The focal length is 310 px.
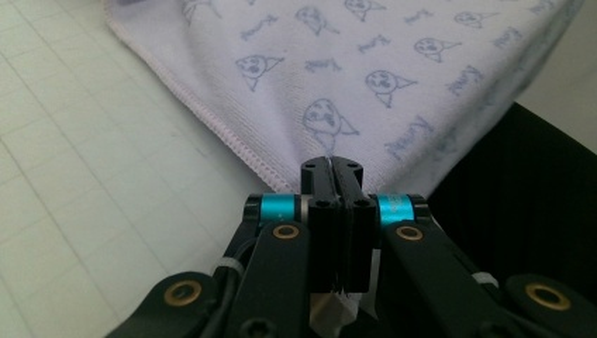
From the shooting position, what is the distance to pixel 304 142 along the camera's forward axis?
0.437 ft

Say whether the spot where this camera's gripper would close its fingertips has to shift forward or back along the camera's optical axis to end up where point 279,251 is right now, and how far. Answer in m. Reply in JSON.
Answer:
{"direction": "back", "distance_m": 0.050}

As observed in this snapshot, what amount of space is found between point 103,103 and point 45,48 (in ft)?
0.176

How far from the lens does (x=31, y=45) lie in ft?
0.531

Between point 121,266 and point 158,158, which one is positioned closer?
point 121,266

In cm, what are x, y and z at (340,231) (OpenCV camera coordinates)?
(1.1, 1.7, 8.2)

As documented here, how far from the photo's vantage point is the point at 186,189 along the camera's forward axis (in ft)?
0.426

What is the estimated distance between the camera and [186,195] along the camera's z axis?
0.421 ft

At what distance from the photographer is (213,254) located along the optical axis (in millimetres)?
117

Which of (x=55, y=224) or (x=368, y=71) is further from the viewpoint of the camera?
(x=368, y=71)

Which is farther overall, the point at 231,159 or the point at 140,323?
the point at 231,159

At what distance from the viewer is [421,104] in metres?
0.159

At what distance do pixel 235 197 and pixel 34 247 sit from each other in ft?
0.241

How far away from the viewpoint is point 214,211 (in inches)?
4.97

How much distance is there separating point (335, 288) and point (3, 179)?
0.137 m

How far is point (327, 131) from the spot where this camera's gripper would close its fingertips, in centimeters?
3.6

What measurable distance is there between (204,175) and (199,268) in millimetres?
40

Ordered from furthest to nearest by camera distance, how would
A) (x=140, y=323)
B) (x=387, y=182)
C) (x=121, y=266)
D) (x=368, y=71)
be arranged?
(x=368, y=71) → (x=387, y=182) → (x=121, y=266) → (x=140, y=323)

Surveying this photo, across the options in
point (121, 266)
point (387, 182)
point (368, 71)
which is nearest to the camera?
point (121, 266)

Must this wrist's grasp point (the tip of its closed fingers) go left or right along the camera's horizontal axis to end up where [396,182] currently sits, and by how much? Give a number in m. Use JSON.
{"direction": "right", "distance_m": 0.035}

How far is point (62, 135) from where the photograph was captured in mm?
135

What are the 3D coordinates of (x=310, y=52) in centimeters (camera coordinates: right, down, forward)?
(0.6, -6.4, 16.9)

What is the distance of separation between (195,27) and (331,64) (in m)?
0.078

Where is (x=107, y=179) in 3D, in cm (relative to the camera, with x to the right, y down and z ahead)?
(-8.0, 0.4, 12.7)

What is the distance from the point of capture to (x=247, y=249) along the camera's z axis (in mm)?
75

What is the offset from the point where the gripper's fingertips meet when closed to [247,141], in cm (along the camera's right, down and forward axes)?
(-3.1, -1.9, 1.4)
